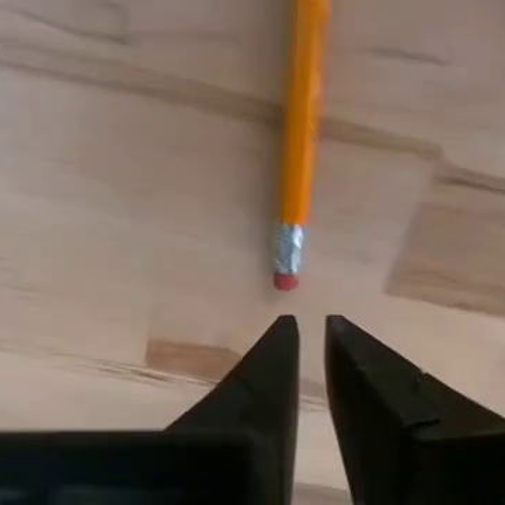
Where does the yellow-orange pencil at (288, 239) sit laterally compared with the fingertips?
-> Left by 7 mm
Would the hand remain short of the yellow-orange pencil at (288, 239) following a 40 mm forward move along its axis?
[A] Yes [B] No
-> [B] No
